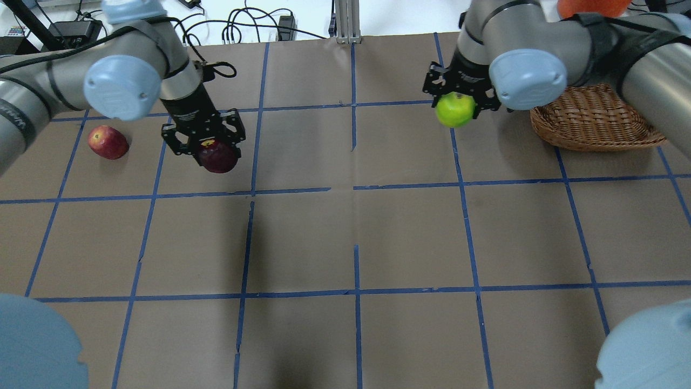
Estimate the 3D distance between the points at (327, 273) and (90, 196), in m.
0.610
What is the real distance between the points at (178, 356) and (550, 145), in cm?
94.0
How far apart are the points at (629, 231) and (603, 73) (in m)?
0.566
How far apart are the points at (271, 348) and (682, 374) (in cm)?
68.6
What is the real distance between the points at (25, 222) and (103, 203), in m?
0.188
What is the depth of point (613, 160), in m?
0.873
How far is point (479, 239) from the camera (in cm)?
82.1
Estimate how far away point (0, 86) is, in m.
0.453
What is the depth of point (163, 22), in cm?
125.7
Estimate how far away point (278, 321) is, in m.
0.772
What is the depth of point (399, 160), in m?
0.907
